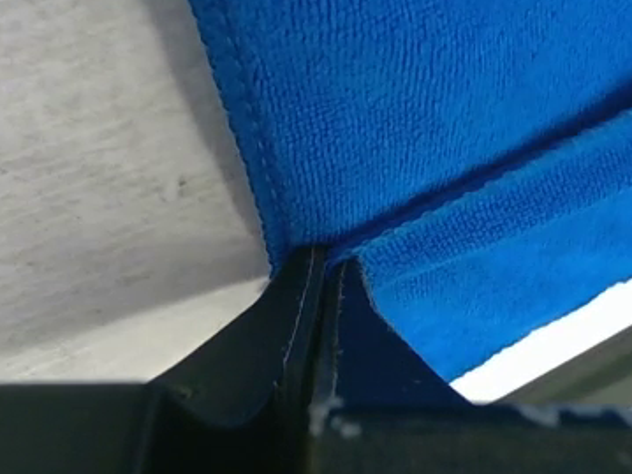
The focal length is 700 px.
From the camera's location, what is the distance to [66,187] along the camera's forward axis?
0.11 m

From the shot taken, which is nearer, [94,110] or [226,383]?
[226,383]

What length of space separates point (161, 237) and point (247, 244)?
19mm

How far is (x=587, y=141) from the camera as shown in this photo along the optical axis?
16.4 centimetres

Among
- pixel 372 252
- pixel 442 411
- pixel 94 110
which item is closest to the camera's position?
pixel 442 411

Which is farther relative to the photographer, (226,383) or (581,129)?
(581,129)

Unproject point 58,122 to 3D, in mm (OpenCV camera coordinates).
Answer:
(-37, -17, 101)

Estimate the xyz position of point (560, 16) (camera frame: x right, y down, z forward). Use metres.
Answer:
(0.049, -0.044, 0.135)

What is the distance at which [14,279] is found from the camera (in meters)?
0.12

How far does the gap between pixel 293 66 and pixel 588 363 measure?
24.9 cm

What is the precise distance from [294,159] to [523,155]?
0.06m

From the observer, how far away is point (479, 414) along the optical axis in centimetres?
3.3

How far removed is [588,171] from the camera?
0.17 meters

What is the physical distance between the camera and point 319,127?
0.411 ft

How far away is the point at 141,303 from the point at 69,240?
2.5cm

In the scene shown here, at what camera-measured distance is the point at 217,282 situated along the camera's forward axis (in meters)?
0.15

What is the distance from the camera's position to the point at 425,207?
0.16m

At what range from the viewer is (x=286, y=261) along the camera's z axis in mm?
137

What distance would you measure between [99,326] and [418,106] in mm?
76

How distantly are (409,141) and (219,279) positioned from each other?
0.158 feet

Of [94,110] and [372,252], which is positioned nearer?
[94,110]

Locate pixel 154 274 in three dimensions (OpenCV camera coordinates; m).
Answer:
(-0.031, 0.007, 0.134)

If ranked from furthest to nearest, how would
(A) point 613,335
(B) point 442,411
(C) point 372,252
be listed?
(A) point 613,335
(C) point 372,252
(B) point 442,411
